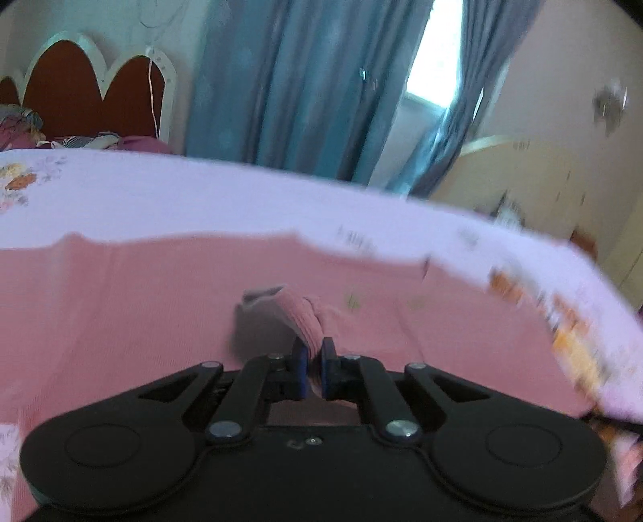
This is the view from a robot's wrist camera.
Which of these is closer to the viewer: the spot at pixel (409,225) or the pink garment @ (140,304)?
the pink garment @ (140,304)
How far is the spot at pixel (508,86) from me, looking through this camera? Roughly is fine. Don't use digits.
one hundred six centimetres
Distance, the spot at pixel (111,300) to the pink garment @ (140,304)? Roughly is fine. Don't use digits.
three centimetres
